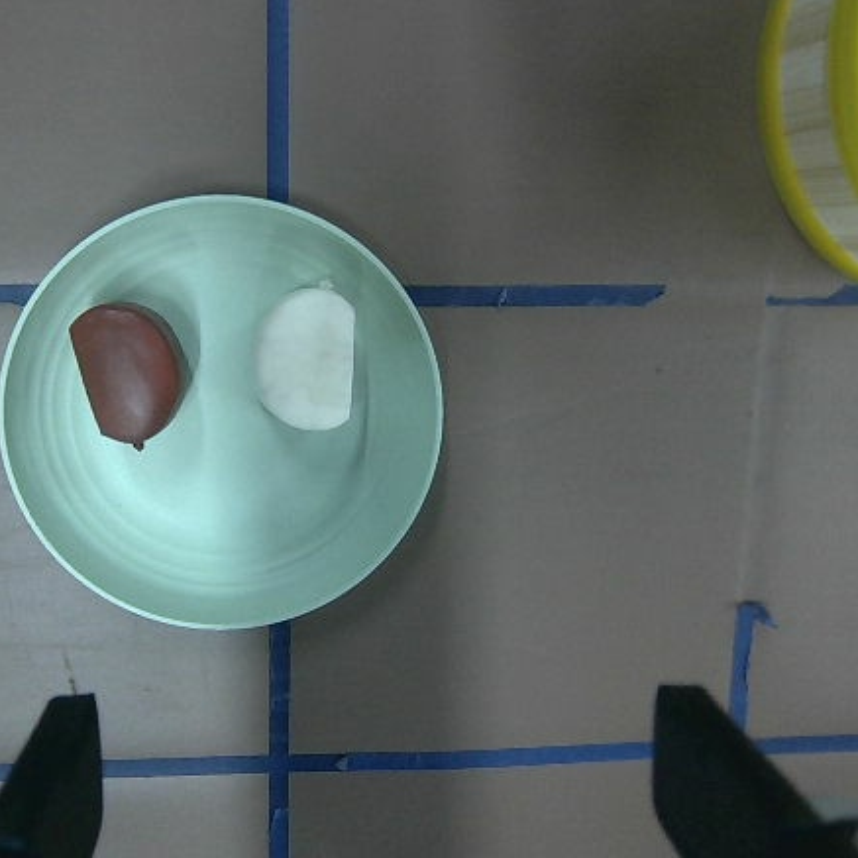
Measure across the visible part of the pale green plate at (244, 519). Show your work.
Physical size: about 19.9 cm
Opposite edges: (219, 197), (219, 627)
Apparent size = 627 - 197 = 430 px
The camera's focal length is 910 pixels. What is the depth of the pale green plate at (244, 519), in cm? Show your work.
Distance = focal length * physical size / apparent size = 910 * 19.9 / 430 = 42.1 cm
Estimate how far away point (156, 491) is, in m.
0.437
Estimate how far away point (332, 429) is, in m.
0.439
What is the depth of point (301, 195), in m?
0.424
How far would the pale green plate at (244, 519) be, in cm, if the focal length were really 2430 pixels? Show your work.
Distance = focal length * physical size / apparent size = 2430 * 19.9 / 430 = 112.5 cm
